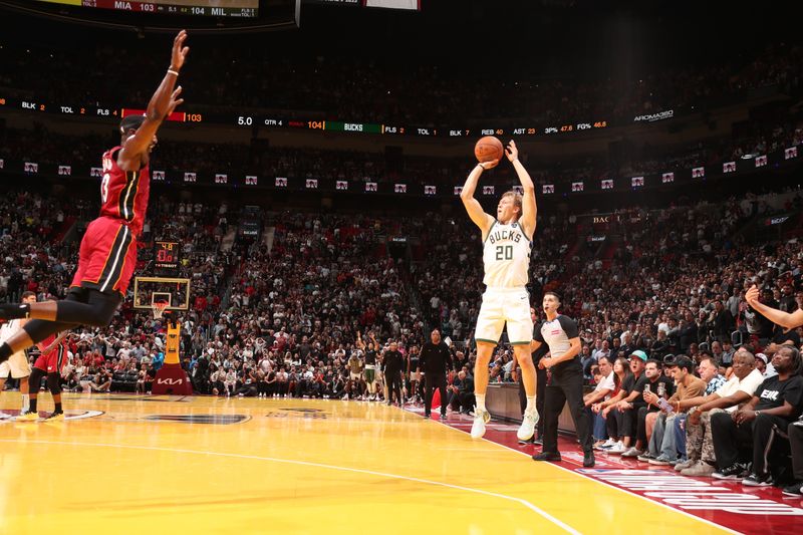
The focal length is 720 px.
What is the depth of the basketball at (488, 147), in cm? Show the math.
Edge pixels: (473, 149), (503, 149)
True size ≈ 30.9 cm
Size in the image = 503 - 473 = 30 px
Depth = focal length * true size / size in the image = 720 * 30.9 / 30 = 741.6 cm
